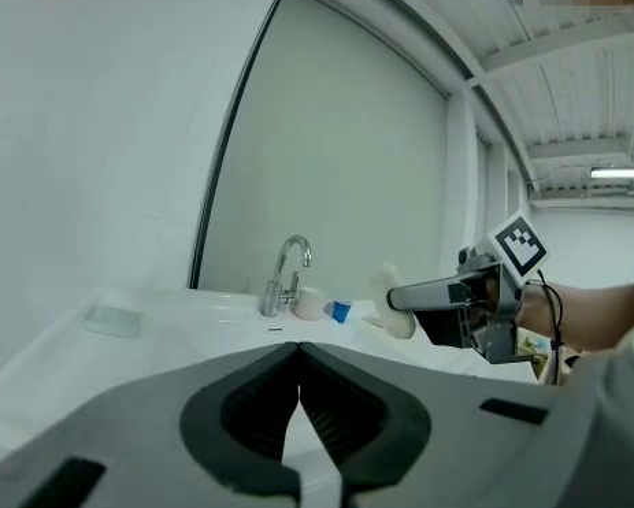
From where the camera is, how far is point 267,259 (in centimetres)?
79.6

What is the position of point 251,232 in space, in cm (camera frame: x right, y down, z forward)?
(-24.8, -8.2, 75.2)

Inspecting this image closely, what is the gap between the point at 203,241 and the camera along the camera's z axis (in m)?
0.66

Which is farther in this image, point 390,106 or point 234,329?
point 390,106

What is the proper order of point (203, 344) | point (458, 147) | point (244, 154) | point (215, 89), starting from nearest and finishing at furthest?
1. point (203, 344)
2. point (215, 89)
3. point (244, 154)
4. point (458, 147)

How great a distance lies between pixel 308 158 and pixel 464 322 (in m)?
0.82

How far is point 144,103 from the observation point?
0.39 metres

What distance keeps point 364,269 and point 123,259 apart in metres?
0.99

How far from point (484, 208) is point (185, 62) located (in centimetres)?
255.9

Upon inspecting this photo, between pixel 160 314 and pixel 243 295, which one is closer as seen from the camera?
pixel 160 314

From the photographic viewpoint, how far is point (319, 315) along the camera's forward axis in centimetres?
67.1

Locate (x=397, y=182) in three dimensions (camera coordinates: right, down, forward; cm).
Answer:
(46.7, -40.2, 111.6)

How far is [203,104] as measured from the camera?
0.48 meters

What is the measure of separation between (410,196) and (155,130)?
126.6 cm

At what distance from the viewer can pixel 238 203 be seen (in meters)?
0.71

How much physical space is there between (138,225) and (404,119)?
1.47 m

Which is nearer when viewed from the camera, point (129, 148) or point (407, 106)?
point (129, 148)

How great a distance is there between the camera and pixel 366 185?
3.285ft

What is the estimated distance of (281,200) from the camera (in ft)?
2.61

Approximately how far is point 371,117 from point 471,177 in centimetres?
95.4

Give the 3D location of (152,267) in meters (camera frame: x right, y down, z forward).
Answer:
(-0.454, 0.044, 0.474)

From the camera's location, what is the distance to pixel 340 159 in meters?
0.91

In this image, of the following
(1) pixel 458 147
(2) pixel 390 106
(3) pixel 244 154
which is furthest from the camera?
(1) pixel 458 147
